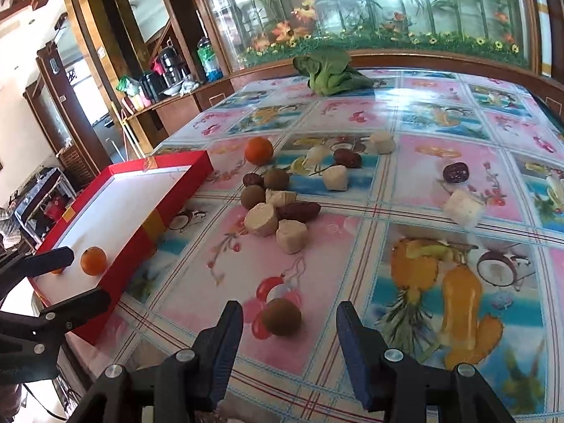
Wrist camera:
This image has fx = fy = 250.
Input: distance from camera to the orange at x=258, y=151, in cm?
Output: Somewhere near 26.6 centimetres.
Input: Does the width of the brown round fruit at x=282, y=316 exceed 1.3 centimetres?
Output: yes
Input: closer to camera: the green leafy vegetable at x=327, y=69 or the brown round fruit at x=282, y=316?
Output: The brown round fruit is in front.
